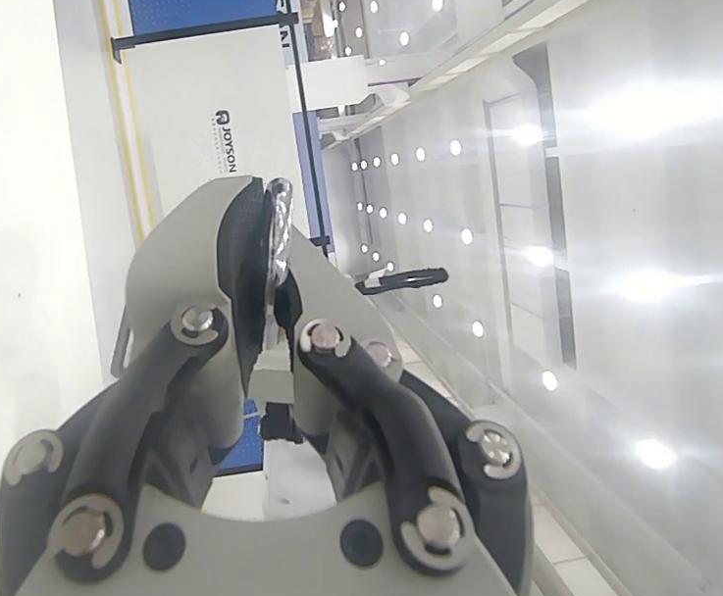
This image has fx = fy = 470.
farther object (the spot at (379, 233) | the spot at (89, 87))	the spot at (379, 233)
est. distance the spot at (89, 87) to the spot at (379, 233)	7.95 m
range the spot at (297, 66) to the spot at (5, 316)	2.89 m
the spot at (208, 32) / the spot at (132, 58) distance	0.51 m
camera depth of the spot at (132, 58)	2.56 m
